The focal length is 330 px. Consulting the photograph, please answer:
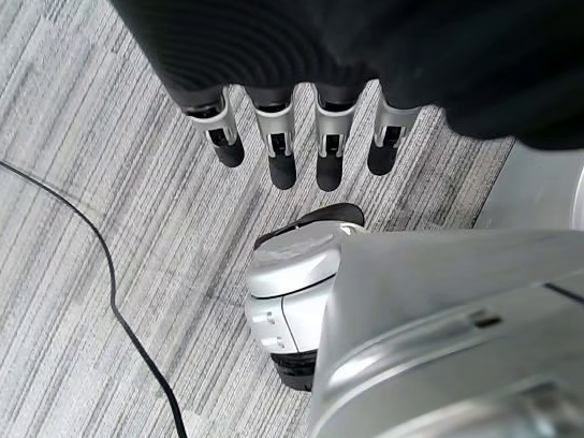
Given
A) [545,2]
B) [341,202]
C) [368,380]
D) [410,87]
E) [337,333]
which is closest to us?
[545,2]

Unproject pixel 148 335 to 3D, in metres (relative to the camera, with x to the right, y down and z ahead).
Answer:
(-0.239, 0.195, 0.565)

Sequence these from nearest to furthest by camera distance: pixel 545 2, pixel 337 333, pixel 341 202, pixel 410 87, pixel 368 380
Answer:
pixel 545 2
pixel 410 87
pixel 368 380
pixel 337 333
pixel 341 202

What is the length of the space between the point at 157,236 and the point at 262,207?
0.592 ft

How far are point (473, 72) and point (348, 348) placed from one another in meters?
0.109

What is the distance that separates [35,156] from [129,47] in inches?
9.12

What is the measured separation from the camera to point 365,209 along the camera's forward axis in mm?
522

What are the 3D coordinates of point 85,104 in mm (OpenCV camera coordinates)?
(-328, -181, 567)

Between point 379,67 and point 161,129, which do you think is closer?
point 379,67

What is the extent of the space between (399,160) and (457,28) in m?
0.472

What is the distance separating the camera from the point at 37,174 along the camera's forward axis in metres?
0.575

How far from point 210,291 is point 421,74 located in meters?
0.528

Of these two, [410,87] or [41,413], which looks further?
[41,413]

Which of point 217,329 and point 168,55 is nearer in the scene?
point 168,55

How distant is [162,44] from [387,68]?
0.065 meters

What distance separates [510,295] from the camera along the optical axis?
0.122 metres

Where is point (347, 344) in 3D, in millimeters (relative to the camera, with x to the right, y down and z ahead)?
(24, 54, 141)

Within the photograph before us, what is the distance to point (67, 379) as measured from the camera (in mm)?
579

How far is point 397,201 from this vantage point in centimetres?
51.7

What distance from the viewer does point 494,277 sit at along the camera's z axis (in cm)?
13.7

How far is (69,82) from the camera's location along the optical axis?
1.881 ft

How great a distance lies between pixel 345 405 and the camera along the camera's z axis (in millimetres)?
115

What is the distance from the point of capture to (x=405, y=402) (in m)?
0.101
